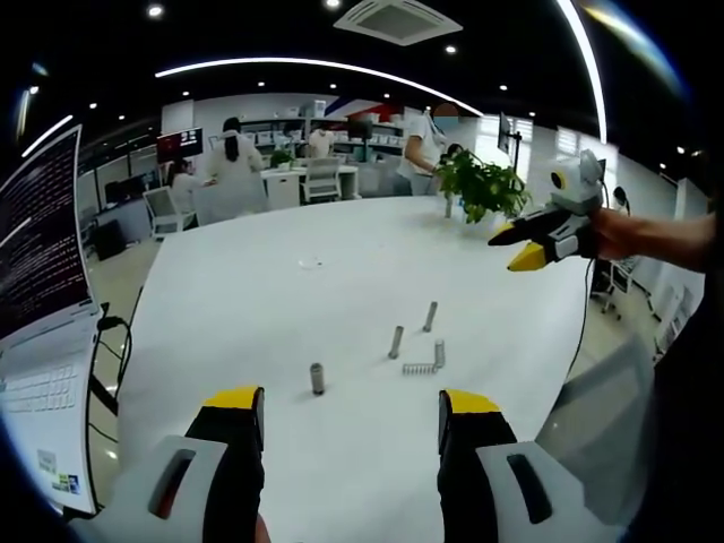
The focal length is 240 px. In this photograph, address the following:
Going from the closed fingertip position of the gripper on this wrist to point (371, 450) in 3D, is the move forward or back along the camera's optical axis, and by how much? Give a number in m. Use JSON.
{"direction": "forward", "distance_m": 0.108}

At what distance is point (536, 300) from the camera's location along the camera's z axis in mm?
491

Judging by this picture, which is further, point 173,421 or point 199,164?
point 199,164

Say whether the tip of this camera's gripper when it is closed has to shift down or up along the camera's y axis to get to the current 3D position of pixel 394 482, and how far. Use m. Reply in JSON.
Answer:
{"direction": "down", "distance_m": 0.157}

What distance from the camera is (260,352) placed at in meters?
0.35

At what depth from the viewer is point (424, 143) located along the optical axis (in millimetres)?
1407

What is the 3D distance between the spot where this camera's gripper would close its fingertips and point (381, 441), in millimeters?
177

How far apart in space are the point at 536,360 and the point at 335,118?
628.5 cm

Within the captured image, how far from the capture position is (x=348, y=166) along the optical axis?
300.2 centimetres

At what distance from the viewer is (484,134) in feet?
14.78

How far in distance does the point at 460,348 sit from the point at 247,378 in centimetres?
34.2

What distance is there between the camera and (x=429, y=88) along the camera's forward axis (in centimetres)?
388.3

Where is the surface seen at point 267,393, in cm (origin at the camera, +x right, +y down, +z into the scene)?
(-11.9, 15.0, 28.4)

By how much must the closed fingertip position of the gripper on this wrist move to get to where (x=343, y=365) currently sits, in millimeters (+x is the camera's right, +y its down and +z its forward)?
(-22, 65, 221)

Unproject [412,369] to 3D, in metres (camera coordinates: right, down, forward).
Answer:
(0.084, 0.129, 0.331)

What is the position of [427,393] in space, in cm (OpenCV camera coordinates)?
(9.9, 15.3, 29.5)

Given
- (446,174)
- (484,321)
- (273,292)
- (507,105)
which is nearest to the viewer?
(484,321)

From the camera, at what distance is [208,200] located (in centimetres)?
101.7

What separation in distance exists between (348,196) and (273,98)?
3.82 m

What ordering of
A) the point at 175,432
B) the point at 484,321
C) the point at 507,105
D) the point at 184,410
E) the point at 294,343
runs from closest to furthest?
the point at 175,432 < the point at 184,410 < the point at 294,343 < the point at 484,321 < the point at 507,105

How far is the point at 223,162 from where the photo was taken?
1896 millimetres

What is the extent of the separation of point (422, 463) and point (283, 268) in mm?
511

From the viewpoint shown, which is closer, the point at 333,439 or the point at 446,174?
the point at 333,439

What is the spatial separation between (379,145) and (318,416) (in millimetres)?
5998

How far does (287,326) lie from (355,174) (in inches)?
105.07

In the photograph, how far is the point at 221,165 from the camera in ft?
6.26

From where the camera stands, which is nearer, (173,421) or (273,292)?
(173,421)
